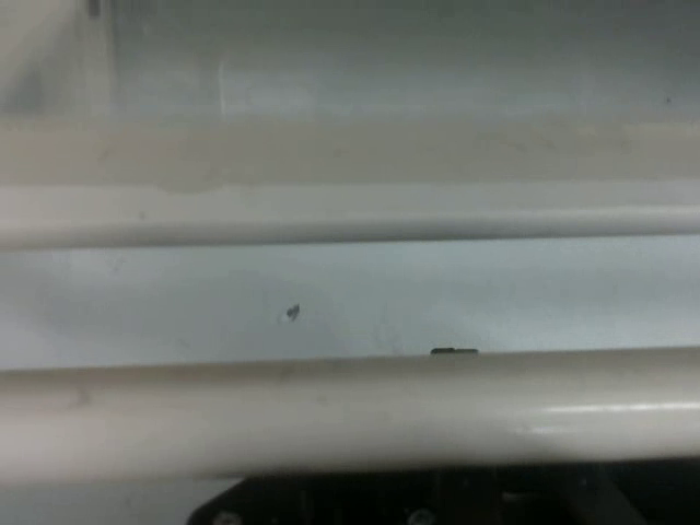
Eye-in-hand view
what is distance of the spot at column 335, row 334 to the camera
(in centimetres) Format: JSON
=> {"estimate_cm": 26.7}
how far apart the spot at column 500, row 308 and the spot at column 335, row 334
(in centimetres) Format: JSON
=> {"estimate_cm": 6.9}
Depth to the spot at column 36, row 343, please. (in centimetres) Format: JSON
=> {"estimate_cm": 26.2}
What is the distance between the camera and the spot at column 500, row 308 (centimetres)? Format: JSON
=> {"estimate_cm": 27.2}
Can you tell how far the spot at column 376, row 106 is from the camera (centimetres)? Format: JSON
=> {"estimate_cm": 29.4}
